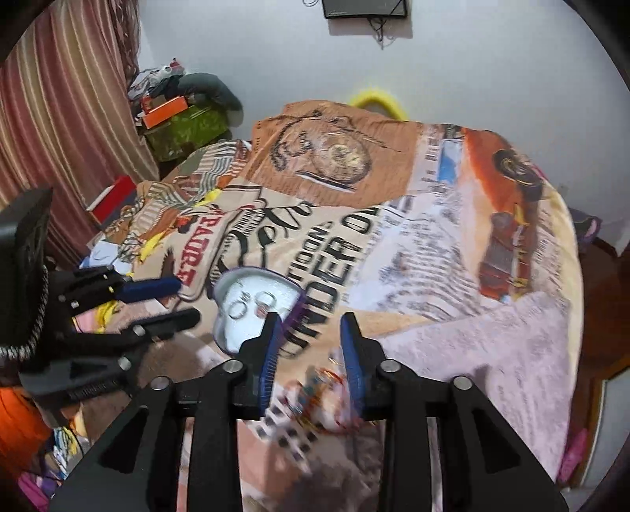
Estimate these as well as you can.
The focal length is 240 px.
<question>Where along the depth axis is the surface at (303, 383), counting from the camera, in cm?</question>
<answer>17.6 cm</answer>
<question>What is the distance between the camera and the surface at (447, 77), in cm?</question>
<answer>76.8 cm</answer>
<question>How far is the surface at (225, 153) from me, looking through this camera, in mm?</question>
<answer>918 mm</answer>
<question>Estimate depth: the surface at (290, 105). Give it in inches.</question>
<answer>23.8 in</answer>
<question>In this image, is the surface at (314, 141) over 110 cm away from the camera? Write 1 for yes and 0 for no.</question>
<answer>0</answer>
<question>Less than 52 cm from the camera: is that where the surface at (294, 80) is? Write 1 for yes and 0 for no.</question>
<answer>0</answer>
